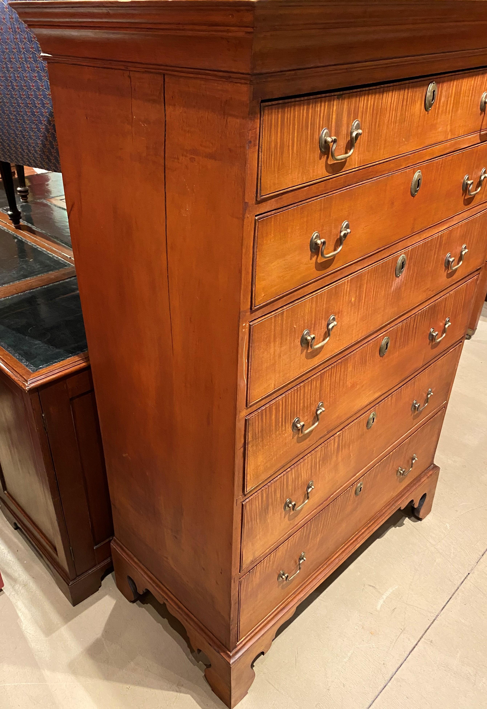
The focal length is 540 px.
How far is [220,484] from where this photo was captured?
42.3 inches

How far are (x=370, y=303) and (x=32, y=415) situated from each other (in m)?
0.84

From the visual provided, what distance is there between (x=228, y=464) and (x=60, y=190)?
81.8 inches

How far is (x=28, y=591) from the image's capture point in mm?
1656

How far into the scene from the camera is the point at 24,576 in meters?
1.71

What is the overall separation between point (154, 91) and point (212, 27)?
18 cm

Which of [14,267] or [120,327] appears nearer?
[120,327]

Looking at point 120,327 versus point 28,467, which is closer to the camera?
point 120,327

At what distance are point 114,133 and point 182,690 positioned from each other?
4.43 feet

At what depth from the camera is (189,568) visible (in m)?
1.32

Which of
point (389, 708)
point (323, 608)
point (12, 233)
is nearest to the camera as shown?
point (389, 708)

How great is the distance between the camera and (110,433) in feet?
4.52

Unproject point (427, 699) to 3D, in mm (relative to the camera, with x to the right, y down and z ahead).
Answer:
(479, 897, 1410)

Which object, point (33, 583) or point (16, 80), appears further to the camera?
point (33, 583)

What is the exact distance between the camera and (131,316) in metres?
1.10

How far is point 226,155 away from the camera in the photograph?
0.76 metres

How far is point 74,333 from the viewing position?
1.47 meters

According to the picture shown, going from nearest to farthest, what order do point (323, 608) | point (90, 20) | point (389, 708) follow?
point (90, 20) < point (389, 708) < point (323, 608)

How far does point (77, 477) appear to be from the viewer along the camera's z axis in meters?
1.49

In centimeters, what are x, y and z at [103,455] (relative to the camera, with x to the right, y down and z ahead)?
(-39, 28, 152)

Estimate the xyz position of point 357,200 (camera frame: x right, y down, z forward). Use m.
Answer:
(0.20, -0.27, 0.96)

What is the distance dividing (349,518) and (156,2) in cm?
132

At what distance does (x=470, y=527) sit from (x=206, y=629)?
1.06m
